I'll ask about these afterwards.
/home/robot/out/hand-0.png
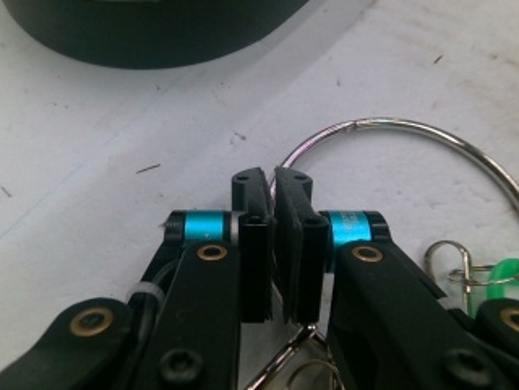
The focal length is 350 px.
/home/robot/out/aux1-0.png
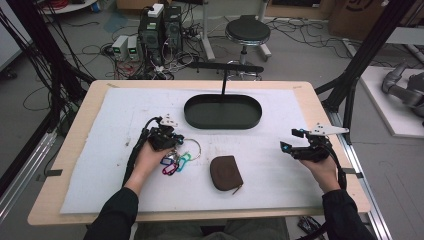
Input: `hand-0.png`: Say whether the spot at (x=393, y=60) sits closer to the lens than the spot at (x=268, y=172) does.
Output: No.
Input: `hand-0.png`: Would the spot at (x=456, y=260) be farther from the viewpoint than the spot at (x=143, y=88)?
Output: No.
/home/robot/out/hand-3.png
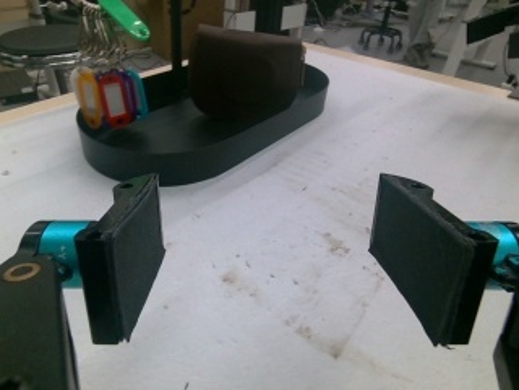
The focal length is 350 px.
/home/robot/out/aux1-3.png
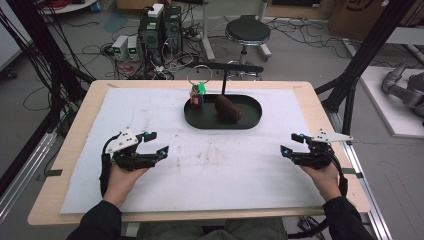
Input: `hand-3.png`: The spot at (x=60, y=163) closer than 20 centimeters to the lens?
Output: No.
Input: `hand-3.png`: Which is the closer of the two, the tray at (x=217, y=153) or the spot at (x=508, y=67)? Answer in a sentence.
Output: Of the tray at (x=217, y=153) and the spot at (x=508, y=67), the one in front from the camera's view is the tray at (x=217, y=153).
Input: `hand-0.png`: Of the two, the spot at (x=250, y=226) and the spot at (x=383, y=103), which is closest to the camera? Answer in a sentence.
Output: Out of the spot at (x=250, y=226) and the spot at (x=383, y=103), closest to the camera is the spot at (x=250, y=226).
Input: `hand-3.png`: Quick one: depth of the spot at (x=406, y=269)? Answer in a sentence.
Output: The z-distance from the camera to the spot at (x=406, y=269) is 9.5 centimeters.
